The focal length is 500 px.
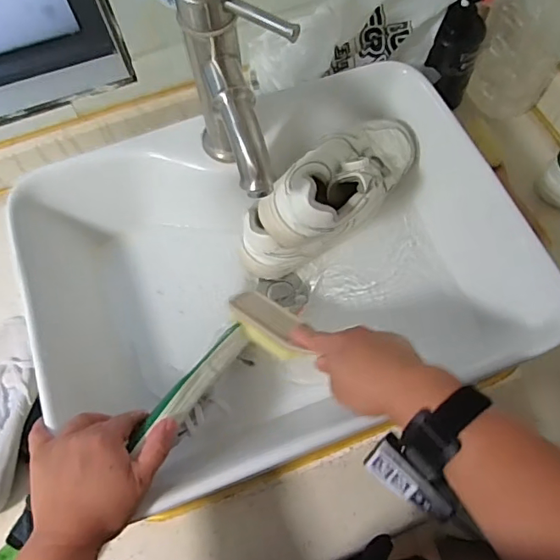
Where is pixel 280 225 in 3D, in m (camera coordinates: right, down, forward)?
(0.001, -0.053, 0.494)

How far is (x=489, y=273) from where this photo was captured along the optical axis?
20.70 inches

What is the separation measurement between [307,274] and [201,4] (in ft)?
1.008

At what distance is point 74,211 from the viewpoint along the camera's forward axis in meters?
0.561

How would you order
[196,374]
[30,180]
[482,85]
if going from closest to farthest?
[196,374]
[30,180]
[482,85]

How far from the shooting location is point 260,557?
48.6 cm

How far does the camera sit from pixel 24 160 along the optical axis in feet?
2.162

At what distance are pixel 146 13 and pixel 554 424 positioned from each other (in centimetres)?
64.2

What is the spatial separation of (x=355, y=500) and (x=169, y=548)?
0.190m

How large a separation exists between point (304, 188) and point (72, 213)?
270mm

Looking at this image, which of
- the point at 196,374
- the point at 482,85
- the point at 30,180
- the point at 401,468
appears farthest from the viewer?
the point at 482,85

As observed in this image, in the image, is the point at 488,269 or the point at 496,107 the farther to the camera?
the point at 496,107

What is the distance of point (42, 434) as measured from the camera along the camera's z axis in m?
0.412

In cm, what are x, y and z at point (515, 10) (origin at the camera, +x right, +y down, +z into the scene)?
(28.0, -32.0, 59.5)

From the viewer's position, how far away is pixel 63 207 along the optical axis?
0.552 metres

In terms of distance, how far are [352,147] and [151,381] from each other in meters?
0.327

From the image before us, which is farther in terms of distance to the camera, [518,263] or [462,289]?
[462,289]

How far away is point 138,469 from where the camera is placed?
0.380 metres

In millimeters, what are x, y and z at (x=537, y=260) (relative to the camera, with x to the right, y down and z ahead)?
(248, -19, 478)

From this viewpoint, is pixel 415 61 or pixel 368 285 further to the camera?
pixel 415 61

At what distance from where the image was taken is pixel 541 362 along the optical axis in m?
0.561

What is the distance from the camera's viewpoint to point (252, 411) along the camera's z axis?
49.2 cm

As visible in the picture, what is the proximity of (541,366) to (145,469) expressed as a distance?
440mm
